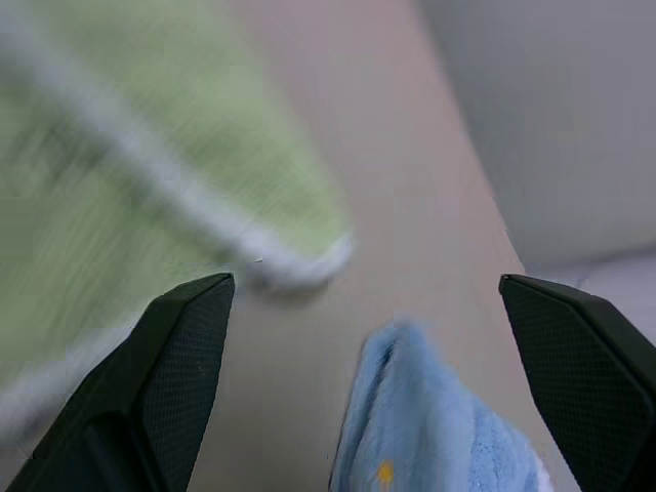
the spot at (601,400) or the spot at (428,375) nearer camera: the spot at (601,400)
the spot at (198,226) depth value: 11.3 cm
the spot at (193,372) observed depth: 7.7 cm
